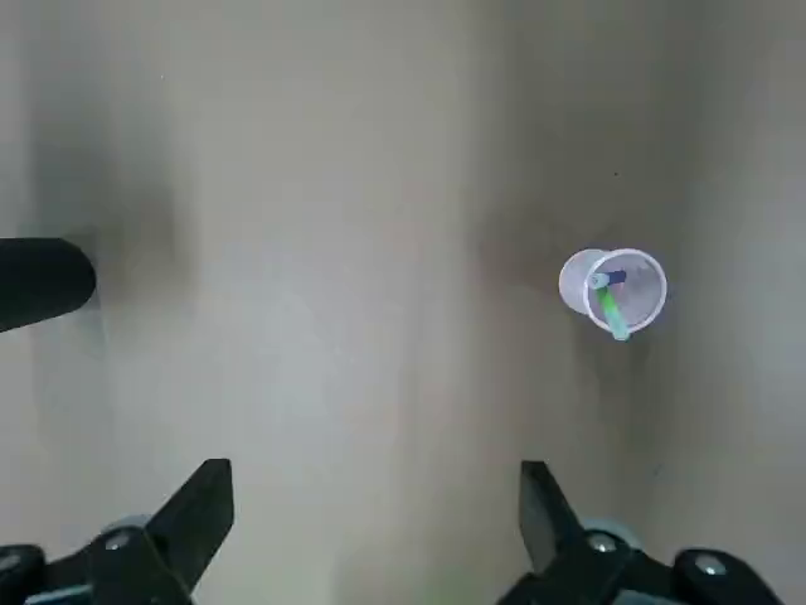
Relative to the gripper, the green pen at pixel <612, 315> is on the right.
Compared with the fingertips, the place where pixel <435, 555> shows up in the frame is lower.
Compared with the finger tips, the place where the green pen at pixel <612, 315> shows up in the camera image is higher.
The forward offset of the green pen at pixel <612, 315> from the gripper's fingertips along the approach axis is 38 cm.
